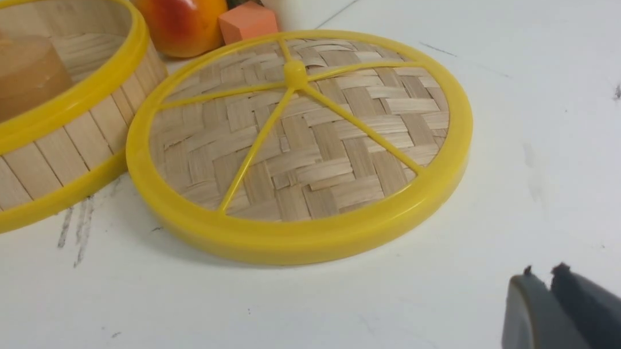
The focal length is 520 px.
Query: What's the depth to the lid near 302,144? Give it in inches. Number only. Don't guess: give n/a if it isn't shown.
Result: 11.8
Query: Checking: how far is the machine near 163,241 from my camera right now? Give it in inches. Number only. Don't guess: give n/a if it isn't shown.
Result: n/a
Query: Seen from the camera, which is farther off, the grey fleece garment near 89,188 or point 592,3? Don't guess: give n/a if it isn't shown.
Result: n/a
Query: Estimate the distance that separates point 458,239 and point 389,114. Give it in inches. Number only.
Result: 3.4
